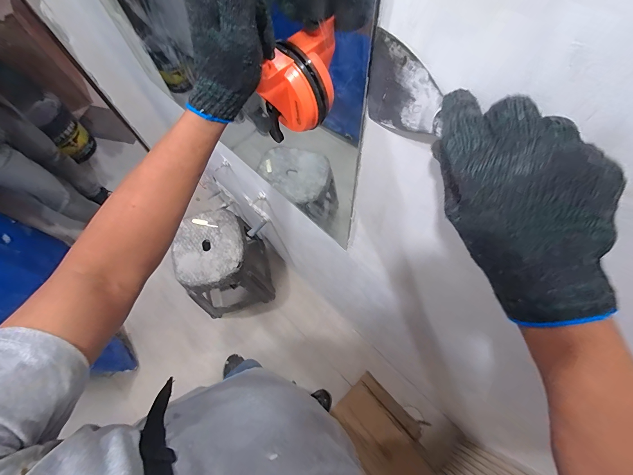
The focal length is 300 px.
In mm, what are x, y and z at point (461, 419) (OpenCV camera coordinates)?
(521, 653, 1081)

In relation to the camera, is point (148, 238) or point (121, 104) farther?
point (121, 104)

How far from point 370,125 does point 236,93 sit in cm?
15.7

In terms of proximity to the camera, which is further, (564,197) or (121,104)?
(121,104)

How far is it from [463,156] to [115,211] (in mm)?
337

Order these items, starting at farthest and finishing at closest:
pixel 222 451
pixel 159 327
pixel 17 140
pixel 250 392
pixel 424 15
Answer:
pixel 159 327 > pixel 17 140 > pixel 250 392 > pixel 222 451 > pixel 424 15

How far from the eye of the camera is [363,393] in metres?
1.32

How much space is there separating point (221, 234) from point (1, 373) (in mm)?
1009

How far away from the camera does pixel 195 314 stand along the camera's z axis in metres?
1.53

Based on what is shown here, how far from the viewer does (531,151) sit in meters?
0.17

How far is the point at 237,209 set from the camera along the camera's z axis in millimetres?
1618

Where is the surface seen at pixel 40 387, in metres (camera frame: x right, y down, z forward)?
(-0.226, 0.123, 0.248)

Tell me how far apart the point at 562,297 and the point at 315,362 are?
135.8 centimetres

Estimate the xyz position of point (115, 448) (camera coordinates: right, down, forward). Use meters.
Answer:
(-0.164, 0.172, 0.246)

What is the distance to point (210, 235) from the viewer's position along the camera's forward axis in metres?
1.23

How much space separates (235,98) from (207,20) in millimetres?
68

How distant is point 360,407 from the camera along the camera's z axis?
128.2 cm

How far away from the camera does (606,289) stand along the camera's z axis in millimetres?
192

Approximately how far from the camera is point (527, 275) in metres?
0.20

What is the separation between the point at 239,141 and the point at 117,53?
798 mm

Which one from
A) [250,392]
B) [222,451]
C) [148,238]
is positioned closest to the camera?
[222,451]

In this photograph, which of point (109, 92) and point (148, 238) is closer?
point (148, 238)

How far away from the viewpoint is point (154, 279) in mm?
1496
